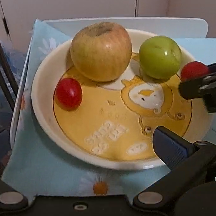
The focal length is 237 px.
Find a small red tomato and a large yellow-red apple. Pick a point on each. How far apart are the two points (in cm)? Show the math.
Small red tomato: pixel (69, 94), depth: about 25.0 cm
Large yellow-red apple: pixel (101, 52), depth: about 24.8 cm
Offset in the image plane: about 5.6 cm
Depth offset = 25.0 - 24.8 = 0.2 cm
Straight-line distance = sqrt(offset in the image plane^2 + depth offset^2) = sqrt(5.6^2 + 0.2^2) = 5.6 cm
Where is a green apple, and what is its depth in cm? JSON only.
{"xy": [160, 56], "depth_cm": 25.8}
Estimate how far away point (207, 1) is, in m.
0.802
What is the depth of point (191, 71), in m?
0.212
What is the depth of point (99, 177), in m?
0.212
